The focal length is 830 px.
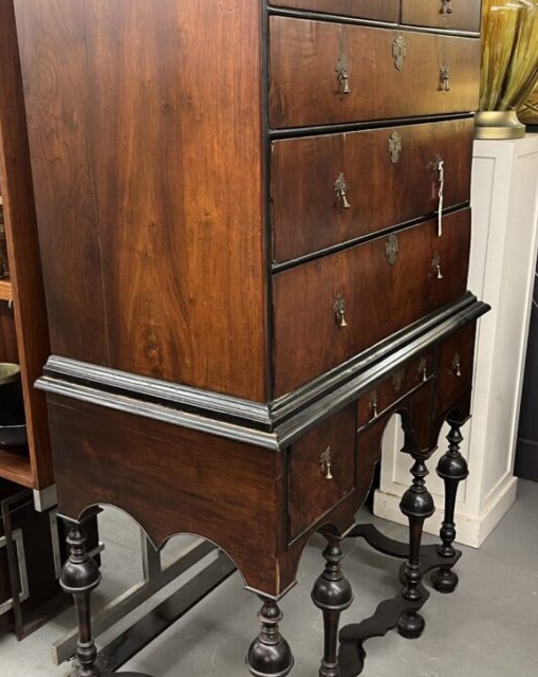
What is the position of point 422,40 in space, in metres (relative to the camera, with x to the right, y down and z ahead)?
(0.30, -0.58, 1.63)

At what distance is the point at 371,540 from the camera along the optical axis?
233 centimetres

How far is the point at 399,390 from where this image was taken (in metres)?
1.74

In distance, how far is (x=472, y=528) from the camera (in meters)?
2.50

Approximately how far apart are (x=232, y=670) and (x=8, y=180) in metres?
1.24

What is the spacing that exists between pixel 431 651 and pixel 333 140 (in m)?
1.33

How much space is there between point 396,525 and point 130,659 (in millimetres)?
1013

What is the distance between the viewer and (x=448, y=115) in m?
1.80

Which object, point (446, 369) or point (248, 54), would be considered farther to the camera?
point (446, 369)

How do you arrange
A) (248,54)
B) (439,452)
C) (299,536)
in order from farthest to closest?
(439,452) → (299,536) → (248,54)

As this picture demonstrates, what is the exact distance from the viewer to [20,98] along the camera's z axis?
159 centimetres

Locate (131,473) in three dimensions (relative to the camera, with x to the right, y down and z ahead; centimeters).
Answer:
(-25, 25, 154)

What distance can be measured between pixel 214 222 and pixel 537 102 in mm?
1677

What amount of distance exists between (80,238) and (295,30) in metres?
0.53

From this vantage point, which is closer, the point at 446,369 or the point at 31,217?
the point at 31,217

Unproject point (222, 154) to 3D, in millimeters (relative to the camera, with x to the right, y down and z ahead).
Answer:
(-70, -278, 1257)

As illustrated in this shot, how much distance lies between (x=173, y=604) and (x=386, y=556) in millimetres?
677

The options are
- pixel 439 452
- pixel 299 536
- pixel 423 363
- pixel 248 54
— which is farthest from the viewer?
pixel 439 452

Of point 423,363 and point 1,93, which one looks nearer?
point 1,93

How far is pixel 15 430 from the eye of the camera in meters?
1.81

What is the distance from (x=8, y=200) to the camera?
5.22 feet

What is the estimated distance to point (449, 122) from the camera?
1.81m

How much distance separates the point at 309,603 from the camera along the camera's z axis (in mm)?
2246
